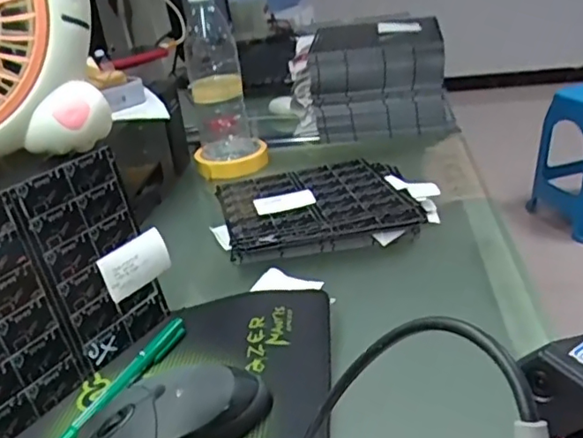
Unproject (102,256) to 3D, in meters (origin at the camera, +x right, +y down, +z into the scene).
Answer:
(-0.134, 0.027, 0.415)

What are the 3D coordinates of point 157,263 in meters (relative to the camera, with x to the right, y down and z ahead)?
(-0.102, 0.034, 0.444)

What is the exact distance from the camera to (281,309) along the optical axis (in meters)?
0.432

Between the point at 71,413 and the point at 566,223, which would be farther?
the point at 566,223

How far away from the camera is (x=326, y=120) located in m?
0.779

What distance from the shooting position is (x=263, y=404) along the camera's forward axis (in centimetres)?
35.7

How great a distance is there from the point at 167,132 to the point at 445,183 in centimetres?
31.7

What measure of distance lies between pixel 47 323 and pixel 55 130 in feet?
0.492

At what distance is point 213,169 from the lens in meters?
0.722

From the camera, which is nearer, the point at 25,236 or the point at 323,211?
the point at 25,236

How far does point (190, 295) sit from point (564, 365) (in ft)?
1.853

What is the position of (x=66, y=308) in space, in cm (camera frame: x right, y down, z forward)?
(-15.1, 6.0, 39.2)

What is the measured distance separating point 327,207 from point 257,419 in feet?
0.801

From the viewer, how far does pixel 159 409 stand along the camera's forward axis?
1.071 feet

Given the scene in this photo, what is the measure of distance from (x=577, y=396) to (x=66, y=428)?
0.947ft

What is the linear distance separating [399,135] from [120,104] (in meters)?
0.368

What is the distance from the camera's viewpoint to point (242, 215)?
0.555 metres

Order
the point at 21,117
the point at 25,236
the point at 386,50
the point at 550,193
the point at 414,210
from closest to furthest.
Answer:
the point at 25,236 → the point at 21,117 → the point at 414,210 → the point at 386,50 → the point at 550,193

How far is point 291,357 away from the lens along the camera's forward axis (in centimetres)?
39.7

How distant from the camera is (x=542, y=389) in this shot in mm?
219

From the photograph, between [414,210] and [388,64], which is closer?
[414,210]

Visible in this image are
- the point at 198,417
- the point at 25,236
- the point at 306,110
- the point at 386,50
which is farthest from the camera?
the point at 306,110

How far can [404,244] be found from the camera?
534mm
